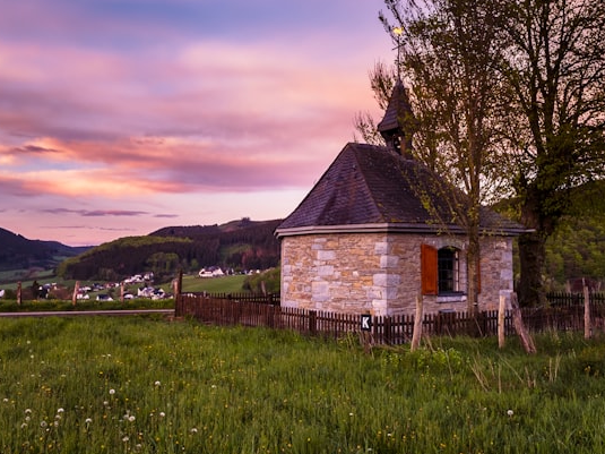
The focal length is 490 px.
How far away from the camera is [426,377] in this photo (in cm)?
876

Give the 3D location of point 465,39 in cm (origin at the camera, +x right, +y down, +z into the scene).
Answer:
(503, -585, 1491)

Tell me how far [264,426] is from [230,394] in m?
1.71

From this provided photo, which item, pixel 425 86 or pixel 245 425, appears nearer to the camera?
pixel 245 425

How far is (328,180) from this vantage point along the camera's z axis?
67.4ft

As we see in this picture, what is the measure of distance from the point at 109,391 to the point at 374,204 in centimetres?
1162

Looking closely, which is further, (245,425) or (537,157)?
(537,157)

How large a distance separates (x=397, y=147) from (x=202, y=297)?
1091 centimetres

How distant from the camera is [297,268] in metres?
19.4

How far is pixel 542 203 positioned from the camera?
19.6 m

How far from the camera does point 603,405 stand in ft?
22.3

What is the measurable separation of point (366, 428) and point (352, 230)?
38.2 feet

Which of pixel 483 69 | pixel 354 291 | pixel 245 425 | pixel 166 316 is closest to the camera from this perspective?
pixel 245 425

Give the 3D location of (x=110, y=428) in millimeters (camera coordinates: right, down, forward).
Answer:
(-2280, 2338, 6002)

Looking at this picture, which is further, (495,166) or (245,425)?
(495,166)

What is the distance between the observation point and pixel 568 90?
62.7ft

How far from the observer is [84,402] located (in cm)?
722

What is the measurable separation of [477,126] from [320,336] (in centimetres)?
785

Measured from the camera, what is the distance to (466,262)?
59.1ft

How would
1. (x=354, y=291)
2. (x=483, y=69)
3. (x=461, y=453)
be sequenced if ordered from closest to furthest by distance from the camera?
1. (x=461, y=453)
2. (x=483, y=69)
3. (x=354, y=291)

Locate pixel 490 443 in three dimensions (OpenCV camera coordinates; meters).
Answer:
(1.93, 2.21, 5.52)

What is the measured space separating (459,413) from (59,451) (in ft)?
15.5

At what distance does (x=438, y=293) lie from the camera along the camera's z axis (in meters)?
18.2
